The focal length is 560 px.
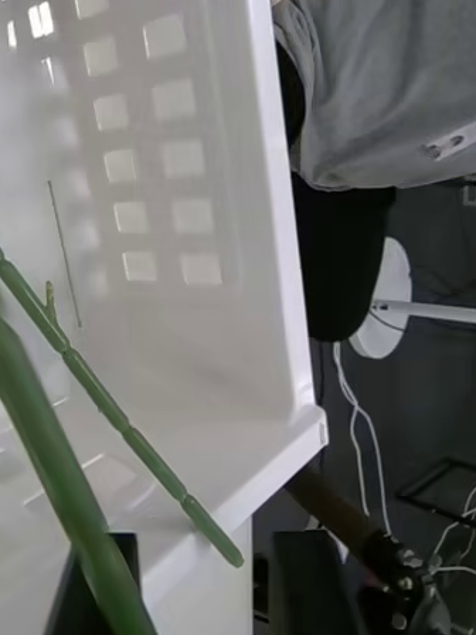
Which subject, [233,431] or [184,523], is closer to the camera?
[184,523]

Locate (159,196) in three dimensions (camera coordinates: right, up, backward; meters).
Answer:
(-0.035, 0.055, -0.246)

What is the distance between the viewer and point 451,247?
98.66 inches

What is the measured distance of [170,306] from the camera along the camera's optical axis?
0.27 m

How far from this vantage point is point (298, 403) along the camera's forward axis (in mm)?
246

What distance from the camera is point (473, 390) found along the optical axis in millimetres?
3050

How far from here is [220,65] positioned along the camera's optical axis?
0.20 meters

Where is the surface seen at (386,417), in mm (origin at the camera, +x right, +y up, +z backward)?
(589, -395, -2326)

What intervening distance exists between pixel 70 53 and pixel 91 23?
18 mm

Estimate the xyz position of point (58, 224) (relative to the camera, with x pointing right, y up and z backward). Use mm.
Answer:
(-86, 45, -260)

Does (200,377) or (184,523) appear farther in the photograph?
(200,377)

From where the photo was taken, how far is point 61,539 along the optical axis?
0.644 feet

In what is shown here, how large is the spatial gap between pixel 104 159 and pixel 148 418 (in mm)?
123

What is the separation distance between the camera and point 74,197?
0.859 feet

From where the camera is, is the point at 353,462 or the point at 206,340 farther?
the point at 353,462

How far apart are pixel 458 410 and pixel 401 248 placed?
1168mm

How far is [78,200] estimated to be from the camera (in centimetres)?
26.3

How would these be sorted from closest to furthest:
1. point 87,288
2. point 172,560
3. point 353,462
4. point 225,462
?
1. point 172,560
2. point 225,462
3. point 87,288
4. point 353,462

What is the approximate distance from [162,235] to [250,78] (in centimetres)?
8.3

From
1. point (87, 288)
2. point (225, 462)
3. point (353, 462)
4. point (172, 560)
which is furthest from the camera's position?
point (353, 462)

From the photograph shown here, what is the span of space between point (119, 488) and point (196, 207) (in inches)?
4.64

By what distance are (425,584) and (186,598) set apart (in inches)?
13.63

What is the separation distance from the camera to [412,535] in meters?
2.64
